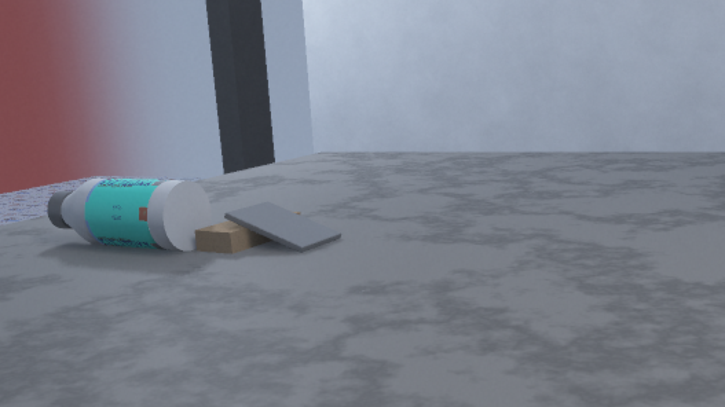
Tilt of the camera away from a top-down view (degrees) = 81
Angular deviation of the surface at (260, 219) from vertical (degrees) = 72
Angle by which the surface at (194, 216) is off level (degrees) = 90
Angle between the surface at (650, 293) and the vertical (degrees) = 90
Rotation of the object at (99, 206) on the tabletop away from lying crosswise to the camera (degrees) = 30
